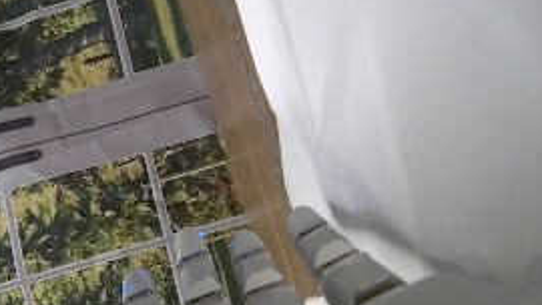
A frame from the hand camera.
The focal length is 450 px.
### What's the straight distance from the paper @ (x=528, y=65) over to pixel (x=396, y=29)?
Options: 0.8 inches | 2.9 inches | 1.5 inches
1.5 inches

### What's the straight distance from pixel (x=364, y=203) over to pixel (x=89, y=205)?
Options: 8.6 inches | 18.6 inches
18.6 inches

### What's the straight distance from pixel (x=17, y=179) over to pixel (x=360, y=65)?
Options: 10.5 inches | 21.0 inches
21.0 inches

